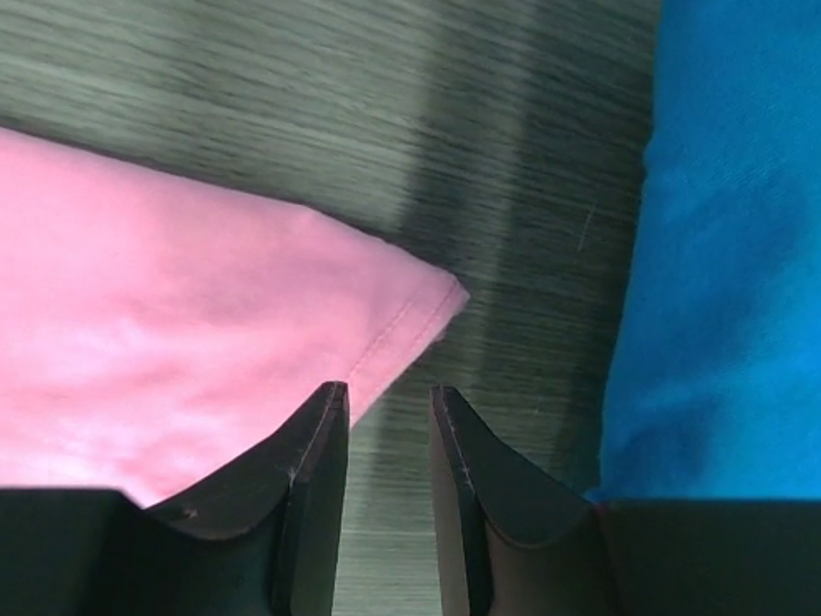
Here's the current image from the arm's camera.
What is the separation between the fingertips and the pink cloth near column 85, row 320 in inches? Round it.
Approximately 3 inches.
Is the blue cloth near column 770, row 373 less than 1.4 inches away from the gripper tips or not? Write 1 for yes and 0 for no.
0
